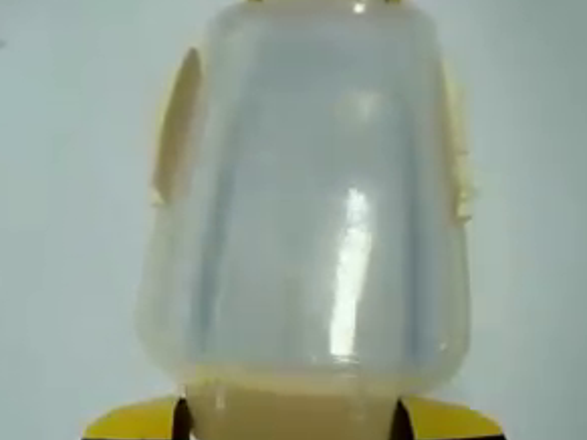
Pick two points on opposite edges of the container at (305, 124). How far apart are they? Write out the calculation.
Actual span ≈ 15.8 cm
Edges: (157, 222), (463, 226)
Span in pixels = √((463 - 157)² + (226 - 222)²) = 306 px
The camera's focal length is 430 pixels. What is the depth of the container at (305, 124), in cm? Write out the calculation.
Depth = focal length · actual span / span in pixels = 430 · 15.8 / 306 = 22.2 cm
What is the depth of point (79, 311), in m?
0.209
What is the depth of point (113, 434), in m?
0.084
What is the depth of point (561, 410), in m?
0.161
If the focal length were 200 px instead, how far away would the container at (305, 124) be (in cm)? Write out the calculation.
Depth = focal length · actual span / span in pixels = 200 · 15.8 / 306 = 10.3 cm
